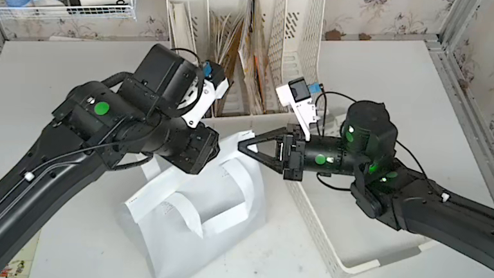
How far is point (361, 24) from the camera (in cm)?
124.5
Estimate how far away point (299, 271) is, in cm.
85.8
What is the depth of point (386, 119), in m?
0.64
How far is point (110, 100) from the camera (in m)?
0.48
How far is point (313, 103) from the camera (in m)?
0.72
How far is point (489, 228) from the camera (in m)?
0.51
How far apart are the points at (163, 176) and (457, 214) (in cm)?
38.1
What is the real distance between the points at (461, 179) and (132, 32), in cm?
84.8
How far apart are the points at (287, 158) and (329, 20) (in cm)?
63.4
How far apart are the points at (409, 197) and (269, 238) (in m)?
0.35
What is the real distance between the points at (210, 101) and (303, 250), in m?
0.42
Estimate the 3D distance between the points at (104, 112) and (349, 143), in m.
0.36
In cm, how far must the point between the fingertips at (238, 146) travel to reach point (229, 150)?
1.7
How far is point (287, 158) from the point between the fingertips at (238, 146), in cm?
7.9
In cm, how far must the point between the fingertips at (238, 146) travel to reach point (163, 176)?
13.1
